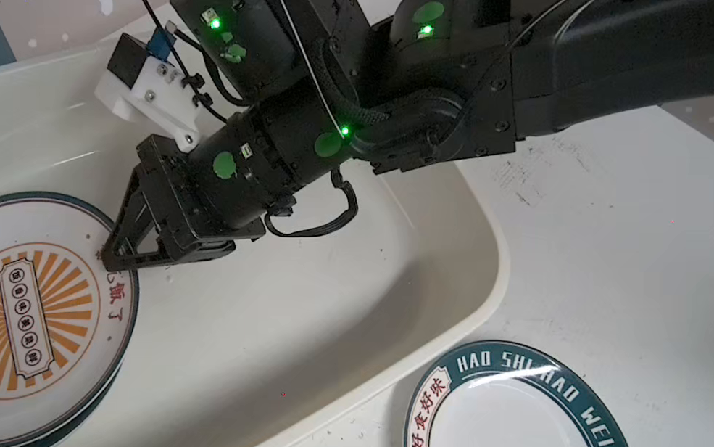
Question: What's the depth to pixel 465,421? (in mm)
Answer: I'd say 387mm.

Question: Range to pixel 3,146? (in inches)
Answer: Depth: 14.9in.

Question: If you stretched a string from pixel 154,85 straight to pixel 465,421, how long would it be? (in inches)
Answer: Close to 12.8in.

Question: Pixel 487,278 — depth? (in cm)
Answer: I'd say 37.2cm.

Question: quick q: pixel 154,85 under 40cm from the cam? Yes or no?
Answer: yes

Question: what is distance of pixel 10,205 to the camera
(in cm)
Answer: The depth is 37.3cm.

